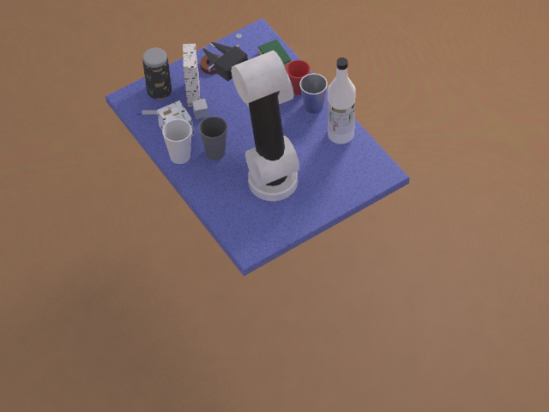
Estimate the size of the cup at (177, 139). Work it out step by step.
Physical size ≈ 12.3 cm
Opposite edges: (177, 119), (177, 163)
Size in the image = 163 − 119 = 44 px
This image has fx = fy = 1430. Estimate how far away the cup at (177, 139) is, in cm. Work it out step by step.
Depth = focal length × physical size / size in the image = 1430 × 12.3 / 44 = 399.8 cm
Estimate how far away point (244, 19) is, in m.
5.39
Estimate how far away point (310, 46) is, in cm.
529.8
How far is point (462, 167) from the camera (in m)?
4.94
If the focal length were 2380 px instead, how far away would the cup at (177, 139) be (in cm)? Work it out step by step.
Depth = focal length × physical size / size in the image = 2380 × 12.3 / 44 = 665.3 cm
